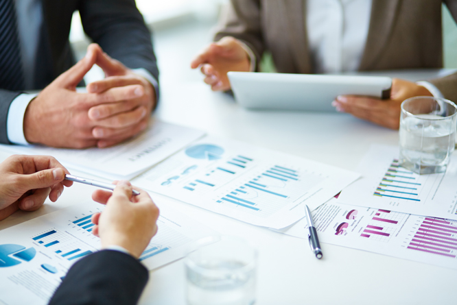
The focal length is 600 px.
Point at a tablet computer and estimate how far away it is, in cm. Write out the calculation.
Position in the image: (302, 90)
Edges: (232, 90), (390, 87)
Size in pixels = sqrt((390 - 232)^2 + (90 - 87)^2) = 158 px
Physical size: about 24.0 cm
Distance = focal length * physical size / size in pixels = 600 * 24.0 / 158 = 91.1 cm
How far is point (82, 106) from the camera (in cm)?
87.1
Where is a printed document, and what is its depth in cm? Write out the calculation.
Position in the image: (245, 181)
Edges: (134, 179), (355, 179)
Size in pixels = 355 - 134 = 221 px
Physical size: about 29.0 cm
Distance = focal length * physical size / size in pixels = 600 * 29.0 / 221 = 78.7 cm
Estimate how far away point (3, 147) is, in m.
0.896
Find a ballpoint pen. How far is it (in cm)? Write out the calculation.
Position in the image: (95, 183)
Edges: (65, 176), (138, 193)
Size in pixels = sqrt((138 - 65)^2 + (193 - 176)^2) = 75 px
Physical size: about 9.1 cm
Distance = focal length * physical size / size in pixels = 600 * 9.1 / 75 = 72.8 cm
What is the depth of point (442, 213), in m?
0.715
